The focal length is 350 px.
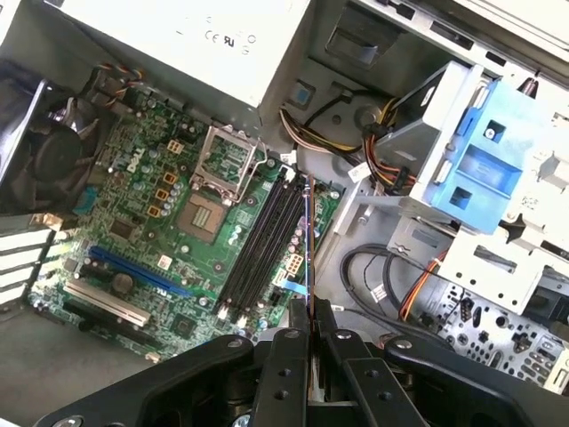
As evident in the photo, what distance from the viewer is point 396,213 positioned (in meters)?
0.33

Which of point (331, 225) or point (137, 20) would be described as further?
point (331, 225)

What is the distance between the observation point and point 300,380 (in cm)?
8.8

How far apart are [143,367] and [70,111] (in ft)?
0.82

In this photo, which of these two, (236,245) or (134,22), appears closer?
(134,22)

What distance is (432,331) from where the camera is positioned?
1.198 ft

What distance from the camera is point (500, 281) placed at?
0.22 m

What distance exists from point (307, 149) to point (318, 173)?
0.089ft

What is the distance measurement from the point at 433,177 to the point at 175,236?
0.25 meters

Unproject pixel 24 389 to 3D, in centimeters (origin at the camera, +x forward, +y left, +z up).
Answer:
(26.5, 19.9, -13.1)

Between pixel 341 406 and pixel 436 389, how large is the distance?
31 millimetres

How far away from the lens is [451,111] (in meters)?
0.21

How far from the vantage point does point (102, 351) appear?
1.133 feet

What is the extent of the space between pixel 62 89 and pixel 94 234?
6.59 inches

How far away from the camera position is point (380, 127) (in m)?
0.29

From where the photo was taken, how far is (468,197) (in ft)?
0.68

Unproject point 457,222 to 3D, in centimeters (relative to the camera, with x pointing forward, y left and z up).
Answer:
(21.8, -10.7, -0.3)

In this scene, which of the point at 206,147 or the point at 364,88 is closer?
the point at 206,147

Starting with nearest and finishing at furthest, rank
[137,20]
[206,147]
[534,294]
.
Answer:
[137,20]
[534,294]
[206,147]

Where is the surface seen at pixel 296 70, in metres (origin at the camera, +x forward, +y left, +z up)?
(0.319, -0.010, 0.134)

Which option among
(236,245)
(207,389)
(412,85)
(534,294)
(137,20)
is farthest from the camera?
(236,245)

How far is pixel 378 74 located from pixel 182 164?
20.2 centimetres

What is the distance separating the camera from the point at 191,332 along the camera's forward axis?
0.36 meters
